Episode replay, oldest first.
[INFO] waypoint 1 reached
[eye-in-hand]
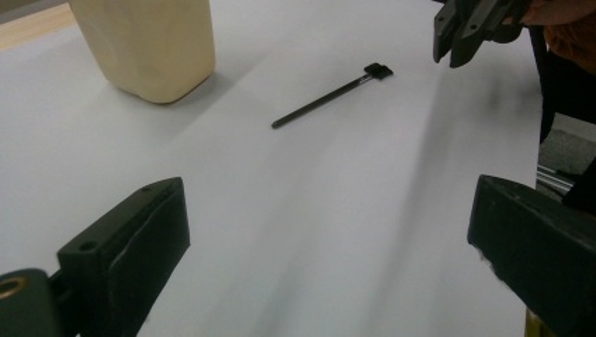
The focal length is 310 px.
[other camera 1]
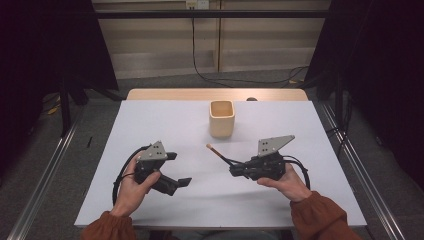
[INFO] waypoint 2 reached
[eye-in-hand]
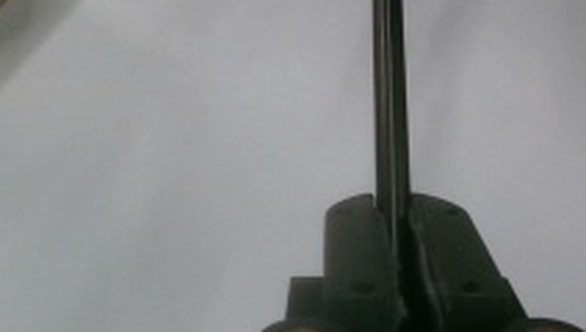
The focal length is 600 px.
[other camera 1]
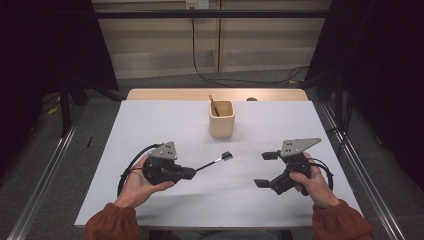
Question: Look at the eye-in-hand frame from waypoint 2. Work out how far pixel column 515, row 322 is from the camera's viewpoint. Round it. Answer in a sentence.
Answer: From the lens, pixel column 515, row 322 is about 7 centimeters away.

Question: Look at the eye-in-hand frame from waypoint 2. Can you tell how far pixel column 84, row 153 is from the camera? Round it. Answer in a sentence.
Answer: Seen from the camera, pixel column 84, row 153 lies at a depth of 23 centimeters.

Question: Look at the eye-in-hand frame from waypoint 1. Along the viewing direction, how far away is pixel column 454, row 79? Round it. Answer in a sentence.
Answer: The depth of pixel column 454, row 79 is 35 centimeters.

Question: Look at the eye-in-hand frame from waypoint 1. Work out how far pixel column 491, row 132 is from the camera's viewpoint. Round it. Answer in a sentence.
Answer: In camera coordinates, pixel column 491, row 132 has a depth of 29 centimeters.

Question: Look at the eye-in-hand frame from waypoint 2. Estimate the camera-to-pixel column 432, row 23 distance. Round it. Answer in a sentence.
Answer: Pixel column 432, row 23 appears at a camera distance of 30 centimeters.

